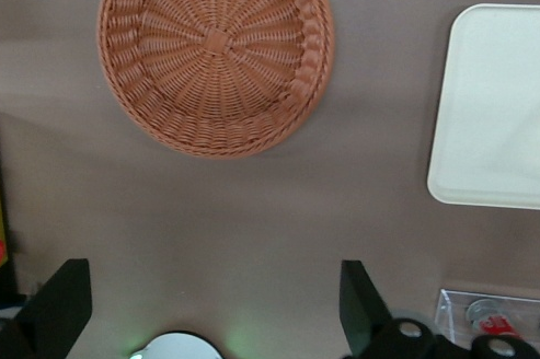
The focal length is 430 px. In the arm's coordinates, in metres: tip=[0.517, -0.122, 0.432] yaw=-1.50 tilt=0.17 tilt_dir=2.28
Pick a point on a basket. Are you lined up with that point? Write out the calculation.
Basket: pixel (216, 38)
Going straight down, the gripper lands at: (281, 87)
Error right in the image ≈ -0.086 m
Error up in the image ≈ 0.063 m
Image right, in the arm's axes = (cos(yaw), sin(yaw)) = (cos(-1.50), sin(-1.50)) = (0.071, -0.997)
Image up, in the arm's axes = (-sin(yaw), cos(yaw)) = (0.997, 0.071)
Move = error right × image right + error up × image up = -0.086 × (0.071, -0.997) + 0.063 × (0.997, 0.071) = (0.057, 0.090) m
Goal = tip + move = (0.517, -0.122) + (0.057, 0.090) = (0.574, -0.032) m
Length of the move = √(0.057² + 0.090²) = 0.107 m
Lined up (within 0.02 m)? 0.107 ≥ 0.02, so no
